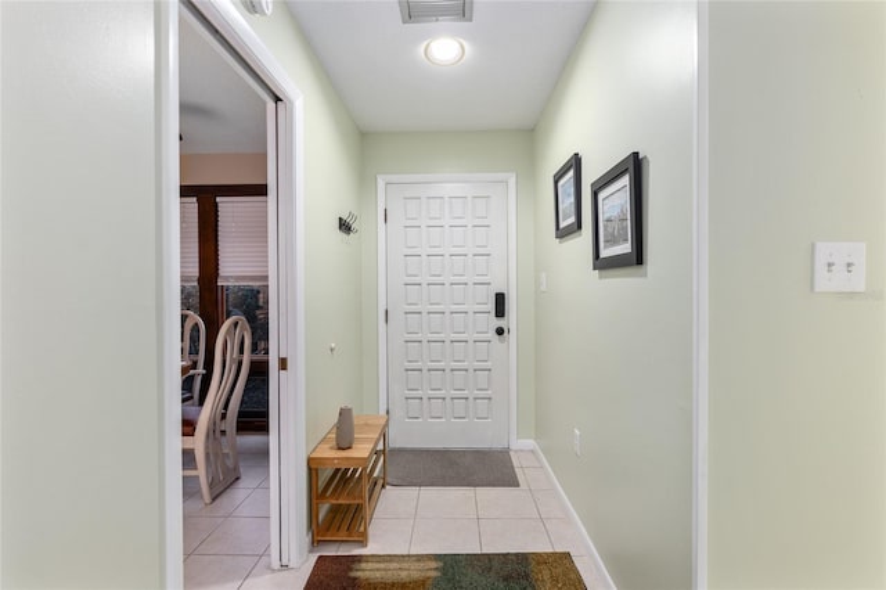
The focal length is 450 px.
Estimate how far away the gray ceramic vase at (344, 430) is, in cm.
224.0
